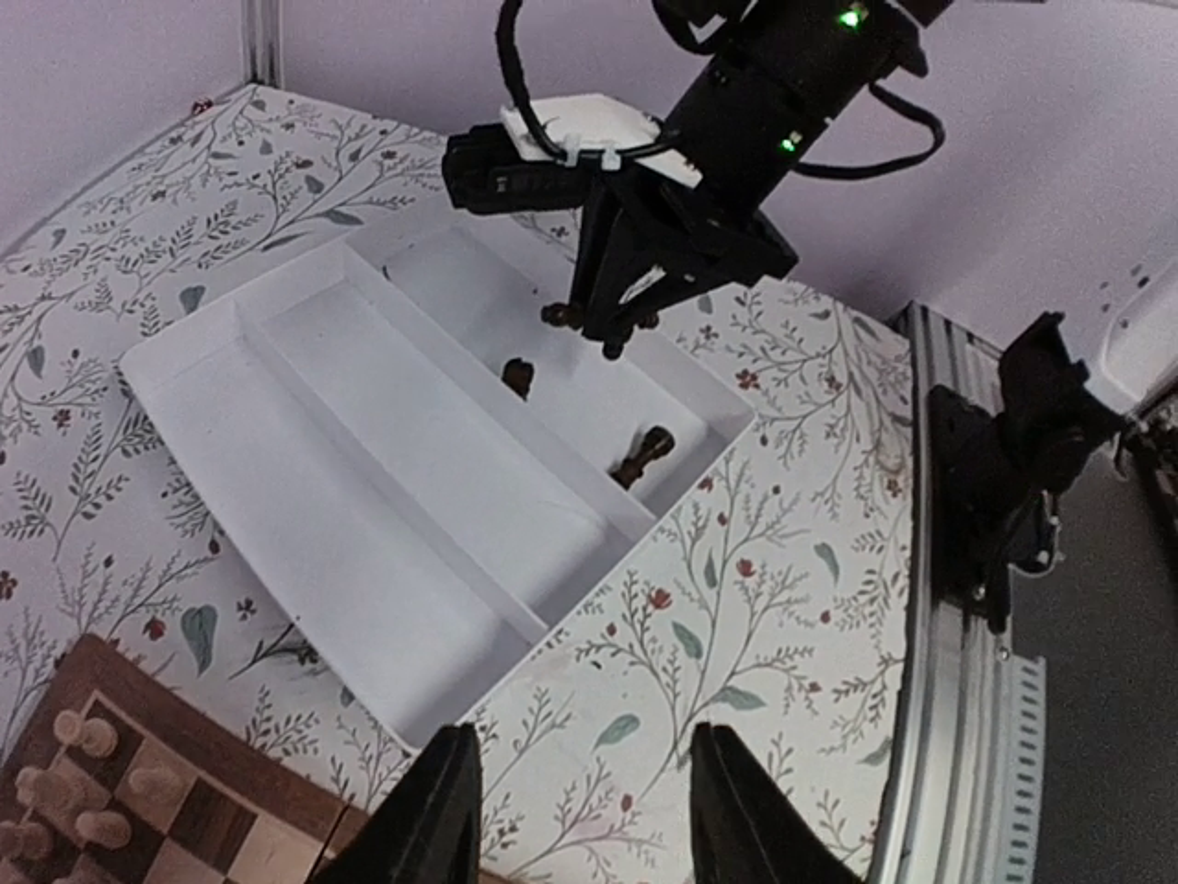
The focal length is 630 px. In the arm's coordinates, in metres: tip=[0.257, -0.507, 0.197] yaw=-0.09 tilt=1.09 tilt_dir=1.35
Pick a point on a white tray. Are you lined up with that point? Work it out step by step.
White tray: pixel (427, 514)
Spot straight below the gripper: (484, 800)
Error right in the picture ≈ -0.038 m
Error up in the picture ≈ 0.127 m
Picture right, in the arm's axes = (cos(yaw), sin(yaw)) = (cos(-0.09), sin(-0.09)) = (0.996, -0.090)
Picture up, in the arm's axes = (-sin(yaw), cos(yaw)) = (0.090, 0.996)
Move = error right * picture right + error up * picture up = -0.038 * (0.996, -0.090) + 0.127 * (0.090, 0.996) = (-0.026, 0.130) m
Goal = tip + move = (0.257, -0.507) + (-0.026, 0.130) = (0.231, -0.377) m
Length of the move = sqrt((-0.026)^2 + 0.130^2) = 0.133 m
Lined up (within 0.02 m)? 0.133 >= 0.02, so no
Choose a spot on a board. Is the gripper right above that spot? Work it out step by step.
Board: pixel (243, 820)
Spot straight below the gripper: (484, 800)
Error right in the picture ≈ -0.098 m
Error up in the picture ≈ -0.024 m
Picture right, in the arm's axes = (cos(yaw), sin(yaw)) = (cos(-0.09), sin(-0.09)) = (0.996, -0.090)
Picture up, in the arm's axes = (-sin(yaw), cos(yaw)) = (0.090, 0.996)
Move = error right * picture right + error up * picture up = -0.098 * (0.996, -0.090) + (-0.024) * (0.090, 0.996) = (-0.100, -0.015) m
Goal = tip + move = (0.257, -0.507) + (-0.100, -0.015) = (0.157, -0.522) m
Length of the move = sqrt((-0.100)^2 + (-0.015)^2) = 0.101 m
Lined up (within 0.02 m)? 0.101 >= 0.02, so no
